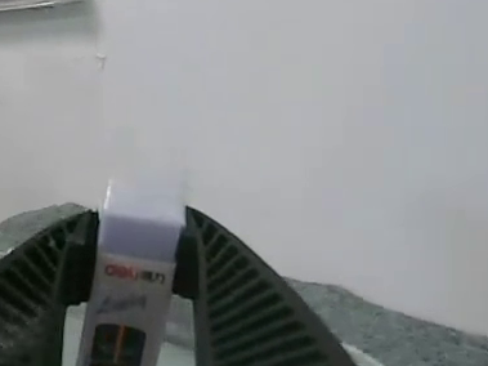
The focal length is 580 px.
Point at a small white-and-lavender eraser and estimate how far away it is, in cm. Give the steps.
Location: (129, 313)
Opposite edges: (90, 296), (169, 309)
Size in the image = √((169 − 90)² + (309 − 296)²) = 80 px
Real size ≈ 1.7 cm
Depth = focal length × real size / size in the image = 580 × 1.7 / 80 = 12.3 cm
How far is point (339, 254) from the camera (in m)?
0.412
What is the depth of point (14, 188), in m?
0.678
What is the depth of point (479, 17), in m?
0.316
